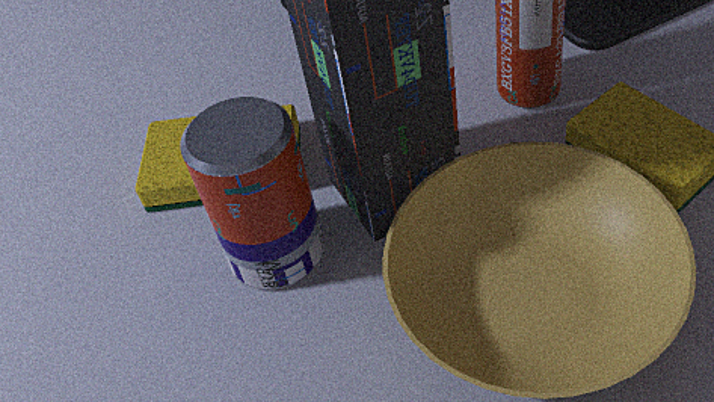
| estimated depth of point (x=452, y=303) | 508 mm |
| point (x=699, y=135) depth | 543 mm |
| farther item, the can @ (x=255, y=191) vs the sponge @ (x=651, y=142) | the sponge |
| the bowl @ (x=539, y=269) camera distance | 517 mm |
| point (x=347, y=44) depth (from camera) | 430 mm |
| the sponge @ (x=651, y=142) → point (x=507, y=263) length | 142 mm |
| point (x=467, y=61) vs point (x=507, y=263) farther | point (x=467, y=61) |
